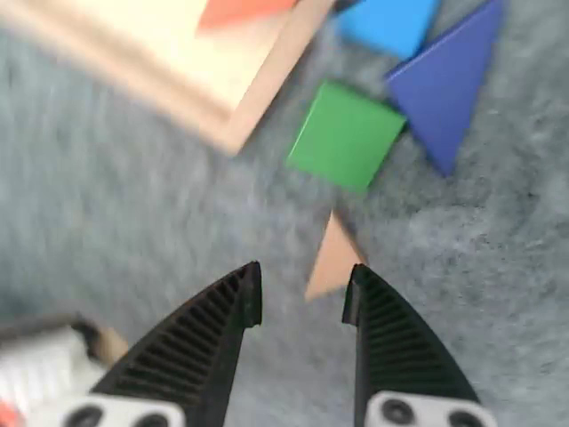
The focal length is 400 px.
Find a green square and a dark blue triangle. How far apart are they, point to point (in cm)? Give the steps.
Green square: at (345, 135), depth ≈ 15.4 cm
Dark blue triangle: at (444, 84), depth ≈ 14.5 cm
Difference in the image plane ≈ 3.8 cm
Depth difference = 15.4 - 14.5 = 0.9 cm
Total distance = sqrt(difference in the image plane^2 + depth difference^2) = sqrt(3.8^2 + 0.9^2) = 3.9 cm
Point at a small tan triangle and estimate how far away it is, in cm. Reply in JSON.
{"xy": [332, 259], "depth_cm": 17.9}
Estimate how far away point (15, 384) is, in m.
0.192
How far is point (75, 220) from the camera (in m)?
0.184
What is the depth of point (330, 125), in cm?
15.3
